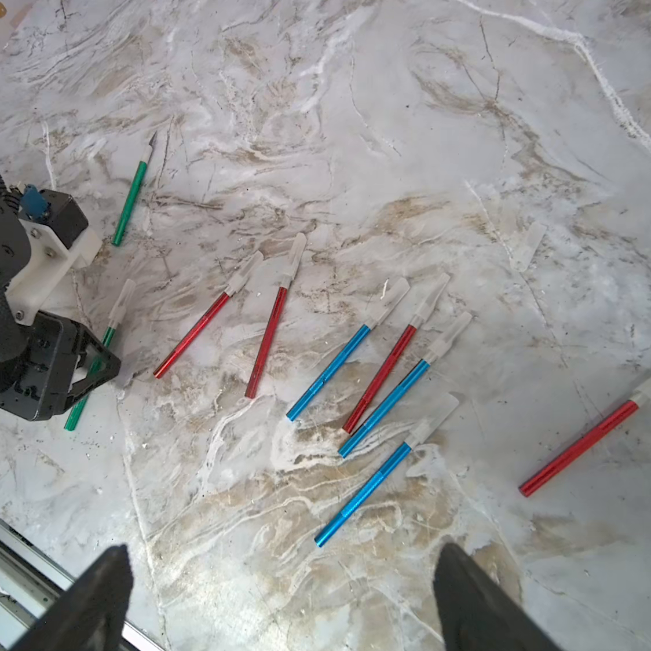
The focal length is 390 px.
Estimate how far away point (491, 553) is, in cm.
26.2
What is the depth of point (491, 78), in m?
0.368
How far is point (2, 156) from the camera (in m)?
0.482
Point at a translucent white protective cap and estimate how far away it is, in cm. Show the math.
Pixel: (382, 307)
Edges: (366, 325), (404, 278)
Apparent size = sqrt((404 - 366)**2 + (325 - 278)**2) = 60 px
Physical size ~ 4.7 cm
Distance = focal length * physical size / apparent size = 390 * 4.7 / 60 = 30.6 cm
